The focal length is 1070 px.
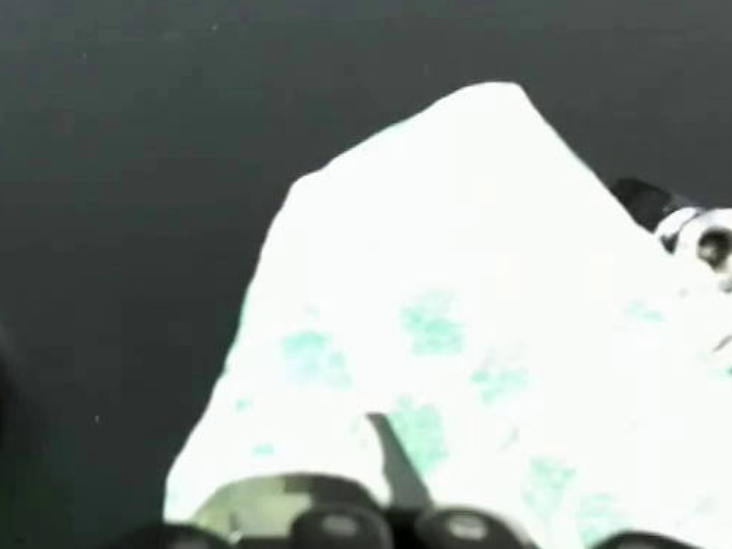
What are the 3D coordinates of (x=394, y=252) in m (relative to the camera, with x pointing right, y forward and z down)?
(0.004, 0.168, -0.003)

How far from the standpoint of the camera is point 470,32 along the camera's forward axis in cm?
40.1

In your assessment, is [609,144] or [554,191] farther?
[609,144]

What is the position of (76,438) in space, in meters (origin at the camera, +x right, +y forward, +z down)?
(-0.133, 0.480, 0.076)

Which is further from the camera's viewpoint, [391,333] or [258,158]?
[258,158]

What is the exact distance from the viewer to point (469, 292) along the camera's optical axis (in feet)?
0.552

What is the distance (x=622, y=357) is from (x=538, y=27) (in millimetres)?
246

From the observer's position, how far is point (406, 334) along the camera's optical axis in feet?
0.545

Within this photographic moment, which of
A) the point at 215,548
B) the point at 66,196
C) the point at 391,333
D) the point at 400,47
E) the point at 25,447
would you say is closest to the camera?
the point at 215,548

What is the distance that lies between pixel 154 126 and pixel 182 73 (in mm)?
24

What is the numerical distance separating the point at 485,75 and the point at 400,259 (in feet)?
0.819

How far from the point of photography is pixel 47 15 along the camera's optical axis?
1.365 feet

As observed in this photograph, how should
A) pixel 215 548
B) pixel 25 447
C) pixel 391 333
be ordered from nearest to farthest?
pixel 215 548 → pixel 391 333 → pixel 25 447

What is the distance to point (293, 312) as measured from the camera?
0.550 ft

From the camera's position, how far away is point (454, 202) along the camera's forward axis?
0.173m

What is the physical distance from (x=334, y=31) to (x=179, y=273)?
11.6 cm

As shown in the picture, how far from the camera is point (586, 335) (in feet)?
0.566

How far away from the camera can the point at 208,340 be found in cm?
45.4

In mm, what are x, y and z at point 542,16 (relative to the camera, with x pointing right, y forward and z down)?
(58, 398, -88)

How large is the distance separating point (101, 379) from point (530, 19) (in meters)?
0.228

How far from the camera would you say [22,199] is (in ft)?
1.455

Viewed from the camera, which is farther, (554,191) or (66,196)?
(66,196)

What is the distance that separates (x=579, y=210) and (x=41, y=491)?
1.254 ft
